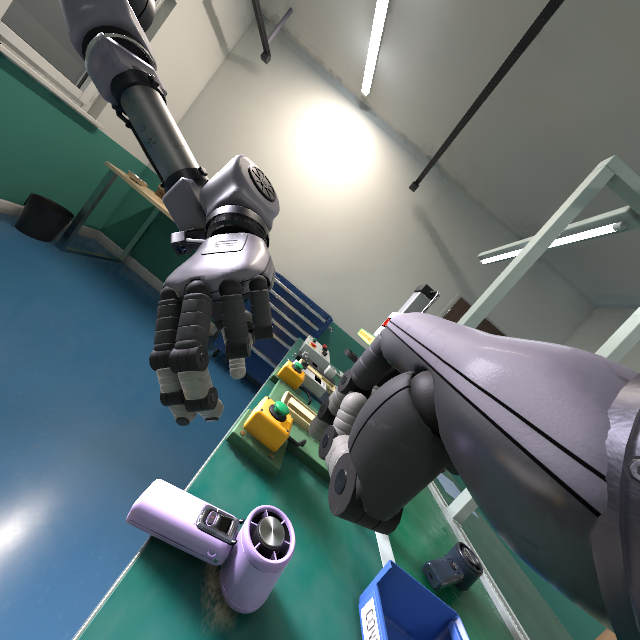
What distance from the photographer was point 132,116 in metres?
0.271

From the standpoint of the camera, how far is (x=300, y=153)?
91.25 inches

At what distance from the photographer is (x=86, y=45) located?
249mm

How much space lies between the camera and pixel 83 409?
100.4 centimetres

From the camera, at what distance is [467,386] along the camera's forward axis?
0.055 m

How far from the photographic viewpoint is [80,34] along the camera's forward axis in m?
0.245

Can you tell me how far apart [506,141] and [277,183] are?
6.313 feet

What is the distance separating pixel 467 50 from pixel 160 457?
286.2cm

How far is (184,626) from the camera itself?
0.192 m

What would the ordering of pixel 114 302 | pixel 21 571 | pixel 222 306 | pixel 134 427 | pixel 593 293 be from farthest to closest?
1. pixel 593 293
2. pixel 114 302
3. pixel 134 427
4. pixel 21 571
5. pixel 222 306

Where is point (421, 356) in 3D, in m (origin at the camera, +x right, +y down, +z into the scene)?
(0.035, 0.013, 0.079)

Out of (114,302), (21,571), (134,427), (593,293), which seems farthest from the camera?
(593,293)

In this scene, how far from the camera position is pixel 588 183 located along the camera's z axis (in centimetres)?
67.1

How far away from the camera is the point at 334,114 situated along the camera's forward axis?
228.5cm

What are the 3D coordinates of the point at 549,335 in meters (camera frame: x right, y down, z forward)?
(2.403, 0.162, 2.400)

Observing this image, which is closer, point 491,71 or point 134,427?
point 134,427

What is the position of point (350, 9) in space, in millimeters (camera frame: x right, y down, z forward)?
(223, -2275, 1679)

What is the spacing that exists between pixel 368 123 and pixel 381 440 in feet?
9.895

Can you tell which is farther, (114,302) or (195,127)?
(195,127)

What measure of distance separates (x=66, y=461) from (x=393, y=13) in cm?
299.2

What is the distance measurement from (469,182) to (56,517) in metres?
3.299

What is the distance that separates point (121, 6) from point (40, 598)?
1.201m

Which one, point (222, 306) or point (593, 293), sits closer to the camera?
point (222, 306)
